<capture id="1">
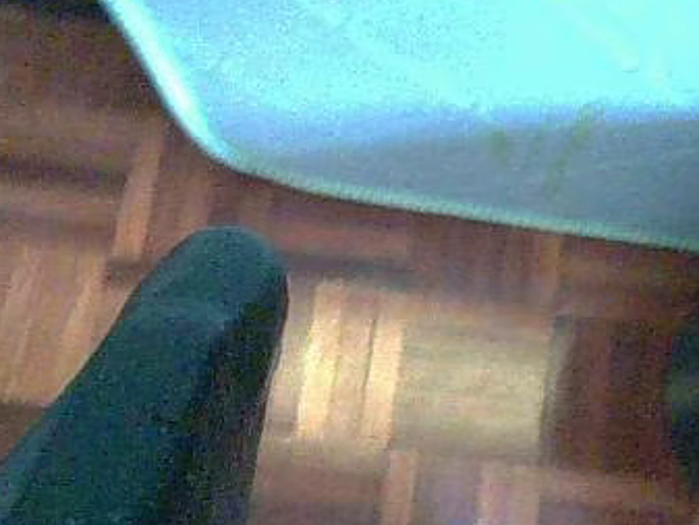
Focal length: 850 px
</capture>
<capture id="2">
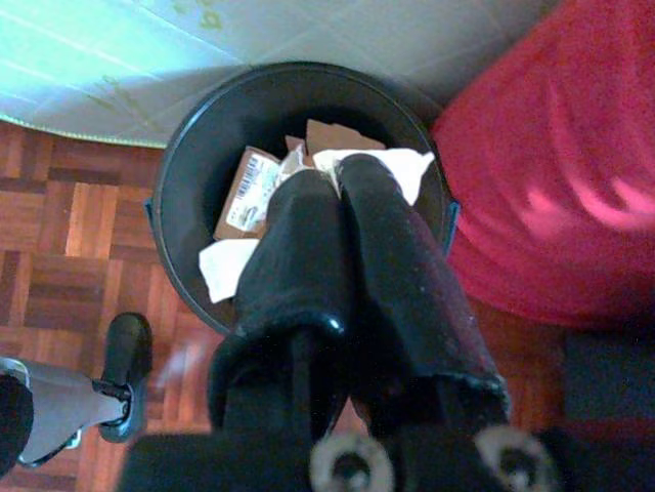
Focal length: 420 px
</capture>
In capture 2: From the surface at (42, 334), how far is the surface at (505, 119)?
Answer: approx. 0.741 m
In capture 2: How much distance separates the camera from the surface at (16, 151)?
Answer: approx. 0.709 m
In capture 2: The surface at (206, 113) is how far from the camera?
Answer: approx. 0.427 m
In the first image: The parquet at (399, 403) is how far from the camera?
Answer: approx. 0.695 m
